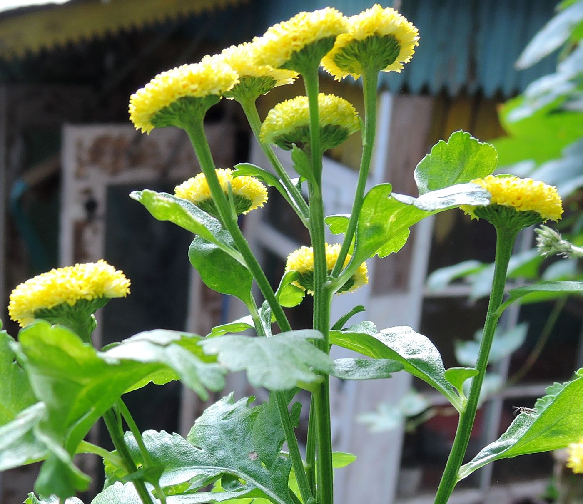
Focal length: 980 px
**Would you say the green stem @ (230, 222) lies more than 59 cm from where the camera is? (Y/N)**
N

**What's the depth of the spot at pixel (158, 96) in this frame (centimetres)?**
Around 26.4 cm.

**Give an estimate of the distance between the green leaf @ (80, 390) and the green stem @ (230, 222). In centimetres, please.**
Estimated: 6.8 cm.

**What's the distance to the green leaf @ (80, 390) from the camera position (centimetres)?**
22.6 cm, roughly.

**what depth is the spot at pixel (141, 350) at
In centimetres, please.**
The camera is 21.9 cm from the spot at pixel (141, 350).

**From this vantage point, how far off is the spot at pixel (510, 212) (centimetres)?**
Roughly 29.5 cm.

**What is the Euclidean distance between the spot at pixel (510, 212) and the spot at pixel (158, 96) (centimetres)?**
11.1 cm

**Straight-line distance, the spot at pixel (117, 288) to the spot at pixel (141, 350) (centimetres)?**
approx 5.6 cm

